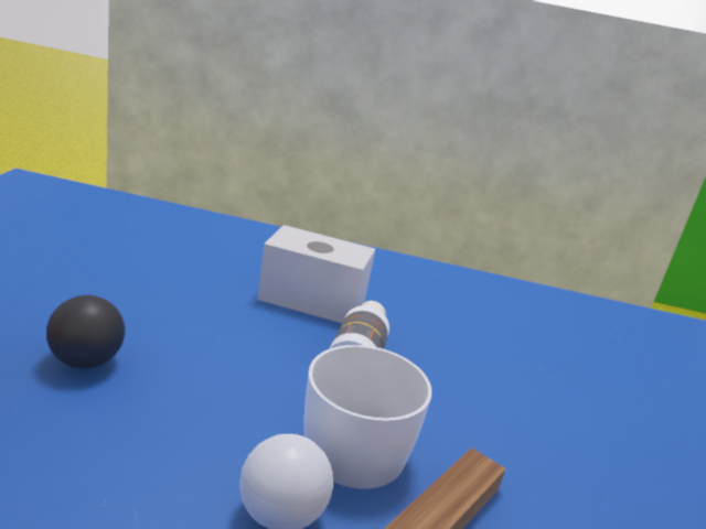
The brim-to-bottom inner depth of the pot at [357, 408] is 6.7cm.
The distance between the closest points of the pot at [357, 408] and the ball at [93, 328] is 18.1cm.
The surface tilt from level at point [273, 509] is 83 degrees.
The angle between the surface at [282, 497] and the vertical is 26 degrees.
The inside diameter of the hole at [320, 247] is 3.2cm.
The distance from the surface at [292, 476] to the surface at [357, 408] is 16.2cm.
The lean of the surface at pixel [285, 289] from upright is 0 degrees.
